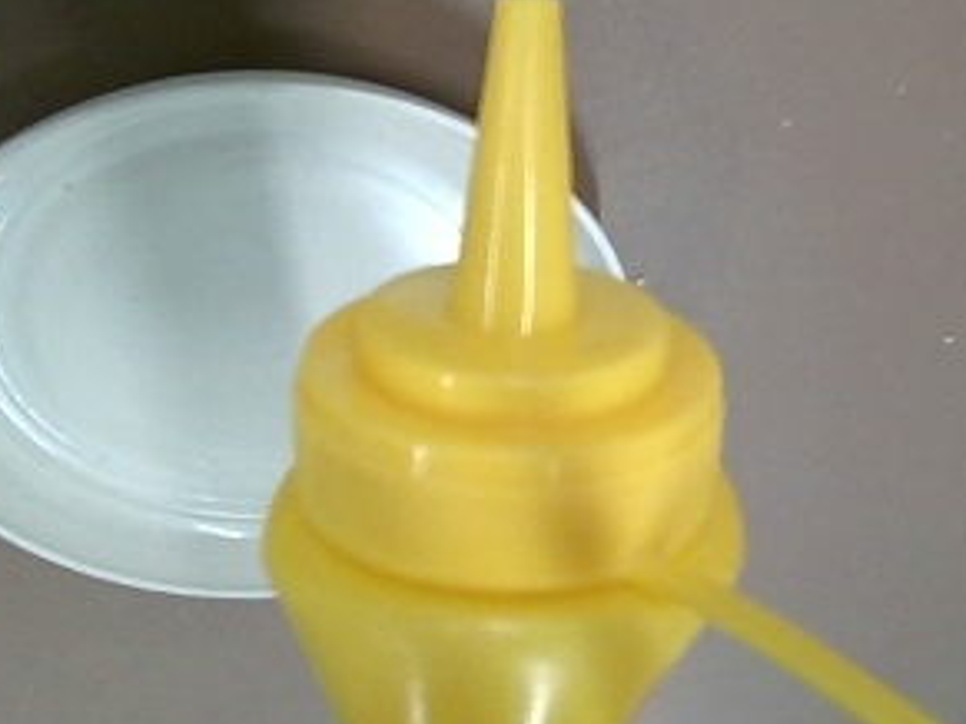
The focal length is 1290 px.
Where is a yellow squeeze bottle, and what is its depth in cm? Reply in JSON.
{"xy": [506, 416], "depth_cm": 10.4}
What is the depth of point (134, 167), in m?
0.315
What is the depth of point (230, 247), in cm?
34.0
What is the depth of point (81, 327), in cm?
34.9
